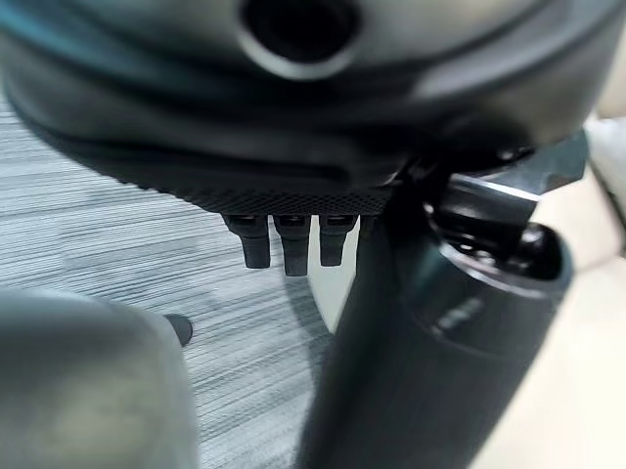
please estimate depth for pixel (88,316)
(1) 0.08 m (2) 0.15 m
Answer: 2
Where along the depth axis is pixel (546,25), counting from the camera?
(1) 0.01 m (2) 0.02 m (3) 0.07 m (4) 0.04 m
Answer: 4
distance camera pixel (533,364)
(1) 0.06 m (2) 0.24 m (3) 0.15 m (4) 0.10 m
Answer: 1
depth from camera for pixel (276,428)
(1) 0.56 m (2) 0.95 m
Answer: 1
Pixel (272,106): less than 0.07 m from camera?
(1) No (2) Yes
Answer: 2
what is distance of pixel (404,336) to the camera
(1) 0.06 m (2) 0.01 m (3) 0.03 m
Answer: 1
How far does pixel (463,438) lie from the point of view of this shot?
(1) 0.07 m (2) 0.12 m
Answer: 1
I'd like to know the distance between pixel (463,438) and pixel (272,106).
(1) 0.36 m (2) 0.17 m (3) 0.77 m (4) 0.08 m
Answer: 4
